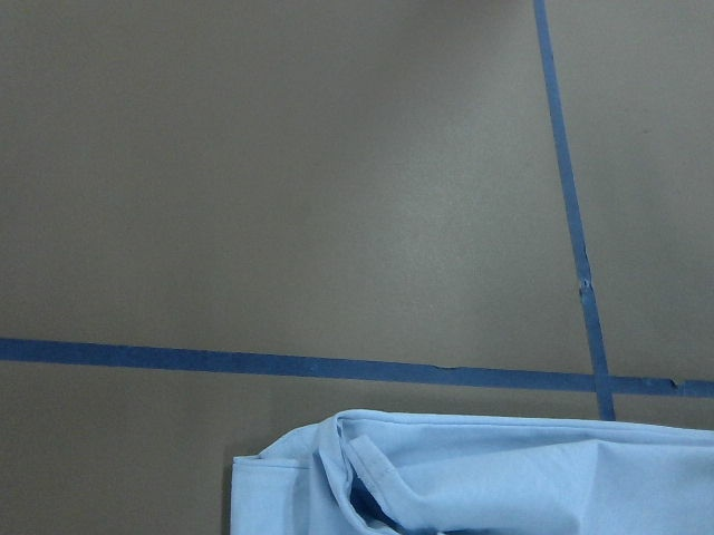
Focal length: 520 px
Input: How far into the scene is the spot at (636, 244), counting from the camera in m?
Output: 0.344 m.
Input: Give me the depth of the spot at (358, 431). (in m)
Output: 0.235 m.
Input: Estimate depth: the spot at (497, 336). (in m)
Output: 0.296 m.
Input: Checking: how far is the spot at (497, 336) from the spot at (151, 516) in m?
Output: 0.196 m.
Input: Note to self: check how much farther the spot at (619, 162) is from the camera than the spot at (45, 339). (in m)
Output: 0.125 m.
